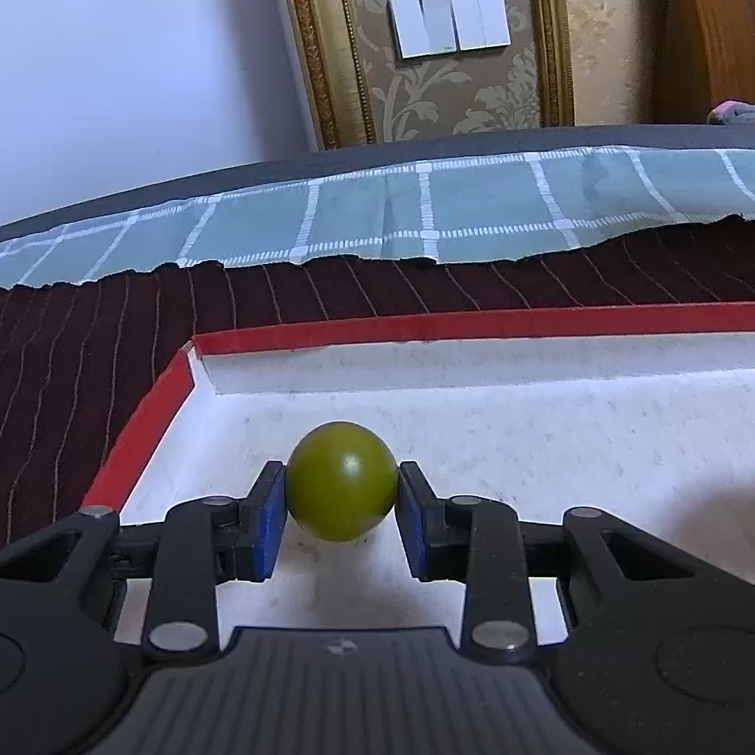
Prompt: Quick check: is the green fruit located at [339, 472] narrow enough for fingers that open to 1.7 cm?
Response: No

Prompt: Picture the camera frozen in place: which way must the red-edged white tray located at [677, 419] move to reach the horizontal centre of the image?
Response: left

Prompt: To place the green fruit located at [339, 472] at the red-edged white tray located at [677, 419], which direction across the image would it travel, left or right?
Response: right

